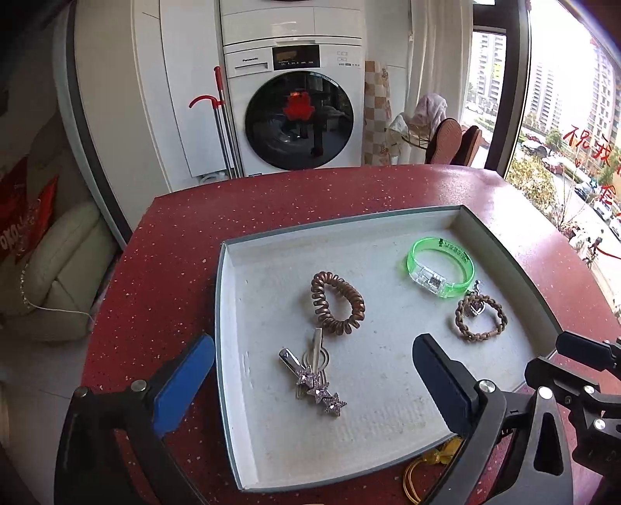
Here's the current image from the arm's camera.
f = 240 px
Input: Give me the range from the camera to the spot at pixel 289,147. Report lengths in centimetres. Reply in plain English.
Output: Measured from the camera, the spot at pixel 289,147 is 102.6 cm away.
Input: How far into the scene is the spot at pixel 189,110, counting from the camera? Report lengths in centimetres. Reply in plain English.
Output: Seen from the camera, the spot at pixel 189,110 lies at a depth of 78.7 cm.
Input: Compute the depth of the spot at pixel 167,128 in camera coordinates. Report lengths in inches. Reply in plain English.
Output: In camera coordinates, the spot at pixel 167,128 has a depth of 28.3 in.
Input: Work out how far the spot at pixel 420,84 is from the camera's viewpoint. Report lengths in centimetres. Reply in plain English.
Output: The z-distance from the camera to the spot at pixel 420,84 is 79.2 cm.
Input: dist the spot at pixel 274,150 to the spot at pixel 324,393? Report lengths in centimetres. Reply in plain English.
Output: From the spot at pixel 274,150 to the spot at pixel 324,393 it is 109.2 cm.
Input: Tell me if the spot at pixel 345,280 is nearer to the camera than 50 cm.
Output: yes
